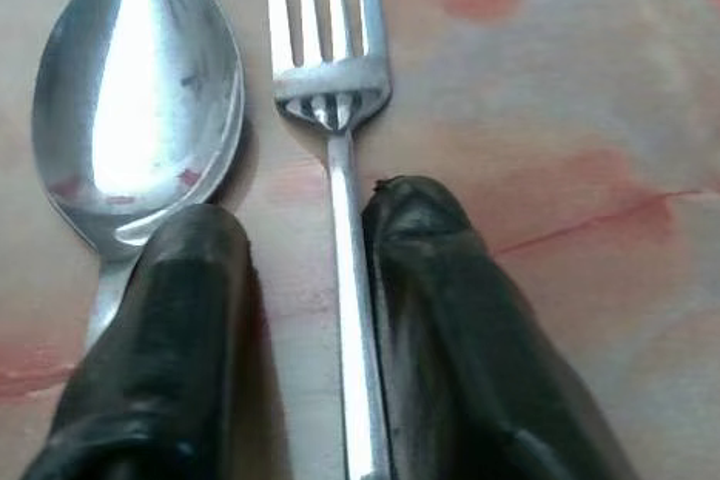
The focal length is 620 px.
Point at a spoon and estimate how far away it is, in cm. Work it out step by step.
Pixel: (141, 91)
Opposite edges: (38, 172), (244, 111)
Span in the image = √((244 - 38)² + (172 - 111)²) = 215 px
Real span ≈ 3.9 cm
Depth = focal length · real span / span in the image = 620 · 3.9 / 215 = 11.2 cm
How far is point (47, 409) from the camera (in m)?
0.101
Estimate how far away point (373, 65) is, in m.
0.121
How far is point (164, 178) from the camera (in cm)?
10.7
